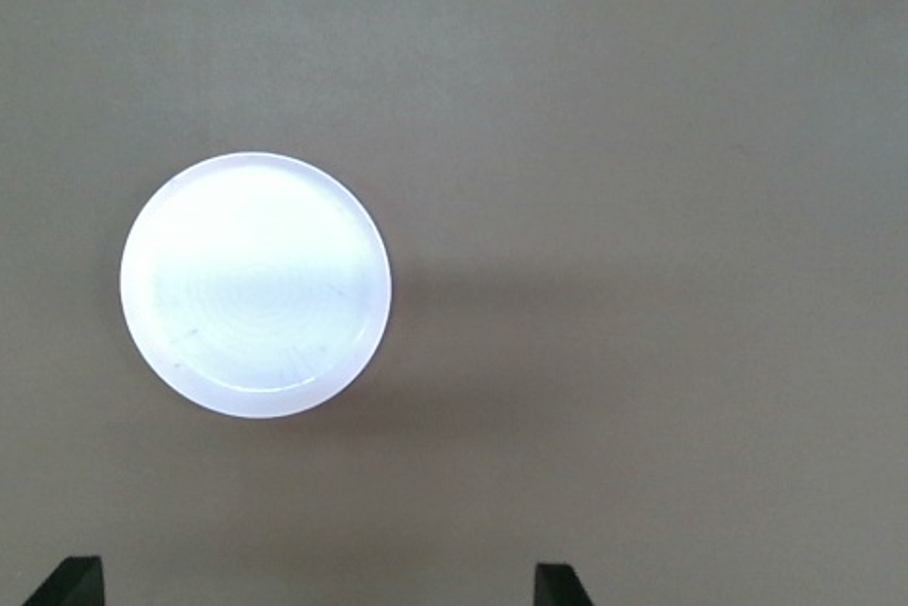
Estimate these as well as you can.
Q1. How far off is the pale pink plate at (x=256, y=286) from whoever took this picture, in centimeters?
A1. Roughly 51.1 centimeters.

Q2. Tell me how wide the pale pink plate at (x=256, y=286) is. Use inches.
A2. Just about 7.3 inches.

